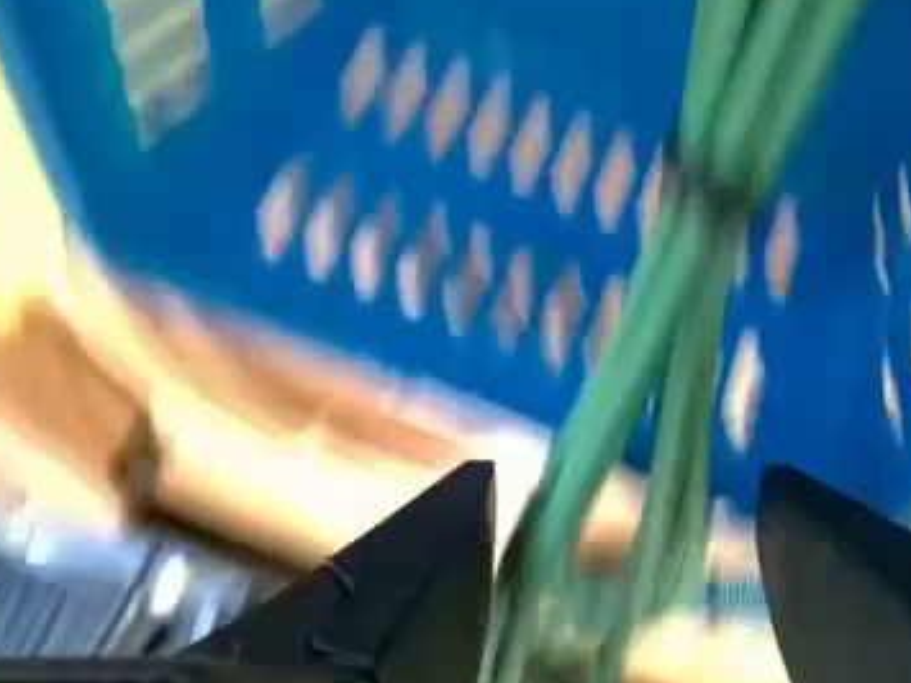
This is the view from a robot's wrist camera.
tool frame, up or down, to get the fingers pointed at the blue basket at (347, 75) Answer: The gripper should go up.
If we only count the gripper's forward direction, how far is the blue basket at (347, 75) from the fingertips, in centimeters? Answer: The blue basket at (347, 75) is 3.3 cm ahead.
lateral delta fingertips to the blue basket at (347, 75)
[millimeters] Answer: Something like 40 mm to the left.
